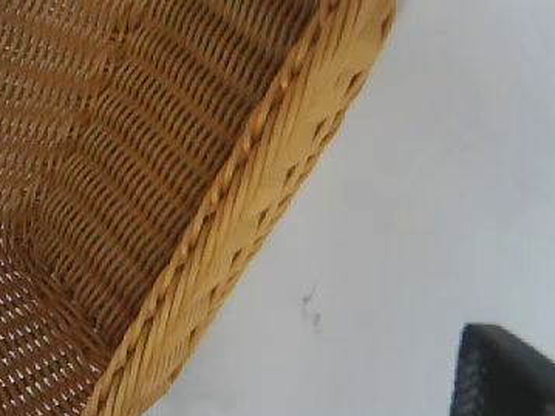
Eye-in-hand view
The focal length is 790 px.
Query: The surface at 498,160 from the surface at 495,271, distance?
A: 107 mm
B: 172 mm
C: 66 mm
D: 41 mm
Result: D
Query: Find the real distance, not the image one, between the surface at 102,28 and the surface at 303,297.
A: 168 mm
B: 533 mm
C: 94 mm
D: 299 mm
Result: A
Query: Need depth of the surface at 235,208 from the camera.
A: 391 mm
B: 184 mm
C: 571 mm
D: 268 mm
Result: D
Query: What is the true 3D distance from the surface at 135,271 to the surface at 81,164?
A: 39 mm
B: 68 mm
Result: B
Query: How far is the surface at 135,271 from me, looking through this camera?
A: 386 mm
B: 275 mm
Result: A
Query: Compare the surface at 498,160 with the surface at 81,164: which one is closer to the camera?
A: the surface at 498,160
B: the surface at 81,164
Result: A
